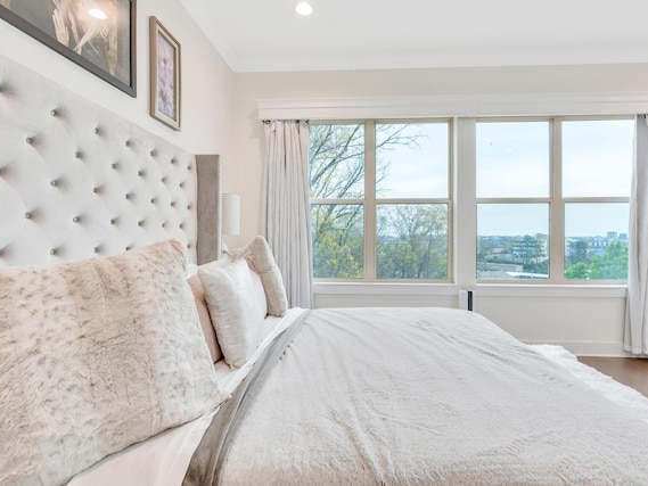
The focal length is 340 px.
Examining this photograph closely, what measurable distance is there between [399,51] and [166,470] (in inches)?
126

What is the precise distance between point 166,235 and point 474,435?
5.39 feet

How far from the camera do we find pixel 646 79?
2.77 metres

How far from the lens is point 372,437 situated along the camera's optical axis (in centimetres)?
77

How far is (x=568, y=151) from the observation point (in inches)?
119

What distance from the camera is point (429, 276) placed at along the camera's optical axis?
3.13 m

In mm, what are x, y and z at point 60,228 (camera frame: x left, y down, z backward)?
(890, -50, -1193)

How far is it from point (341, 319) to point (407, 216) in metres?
1.64

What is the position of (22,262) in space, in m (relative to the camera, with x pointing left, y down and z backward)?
(0.91, 0.06, -1.06)

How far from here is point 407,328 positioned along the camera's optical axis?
1624mm

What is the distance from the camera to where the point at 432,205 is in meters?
3.15

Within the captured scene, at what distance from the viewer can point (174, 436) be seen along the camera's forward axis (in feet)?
2.57

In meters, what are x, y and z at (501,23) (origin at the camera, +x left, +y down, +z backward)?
(-1.32, -1.63, -2.48)

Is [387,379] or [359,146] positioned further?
[359,146]

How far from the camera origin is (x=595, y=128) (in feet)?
9.82

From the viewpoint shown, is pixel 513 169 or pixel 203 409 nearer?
pixel 203 409

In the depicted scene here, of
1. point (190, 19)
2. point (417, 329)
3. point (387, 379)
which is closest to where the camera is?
point (387, 379)

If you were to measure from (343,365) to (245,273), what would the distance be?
24.4 inches

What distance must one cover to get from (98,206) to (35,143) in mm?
304

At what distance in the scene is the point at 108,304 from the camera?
805mm

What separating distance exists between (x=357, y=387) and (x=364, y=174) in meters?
2.43

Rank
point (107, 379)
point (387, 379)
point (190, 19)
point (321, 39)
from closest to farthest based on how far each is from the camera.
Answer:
point (107, 379) < point (387, 379) < point (190, 19) < point (321, 39)

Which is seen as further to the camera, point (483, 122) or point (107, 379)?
point (483, 122)
